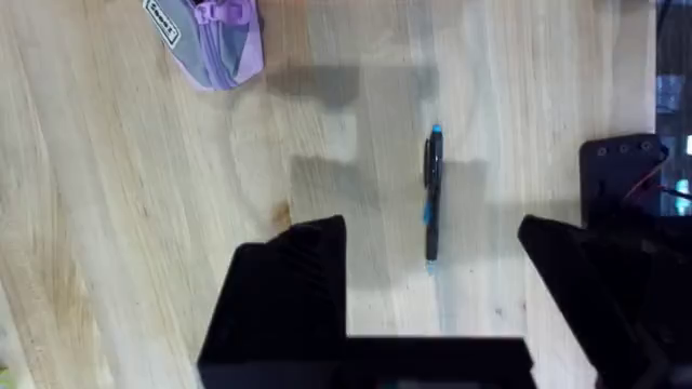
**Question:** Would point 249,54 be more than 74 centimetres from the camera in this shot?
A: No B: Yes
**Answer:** A

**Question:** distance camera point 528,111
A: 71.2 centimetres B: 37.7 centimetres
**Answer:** B

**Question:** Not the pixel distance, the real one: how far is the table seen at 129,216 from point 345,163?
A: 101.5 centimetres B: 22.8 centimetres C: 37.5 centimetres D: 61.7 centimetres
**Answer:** B

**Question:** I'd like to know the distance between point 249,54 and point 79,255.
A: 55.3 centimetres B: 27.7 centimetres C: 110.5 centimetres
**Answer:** B

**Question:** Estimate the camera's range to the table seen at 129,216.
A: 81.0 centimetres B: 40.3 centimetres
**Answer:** B

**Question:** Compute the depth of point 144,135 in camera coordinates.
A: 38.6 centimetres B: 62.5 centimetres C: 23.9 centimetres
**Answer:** A

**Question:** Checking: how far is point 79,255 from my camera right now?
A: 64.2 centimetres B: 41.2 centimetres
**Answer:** B

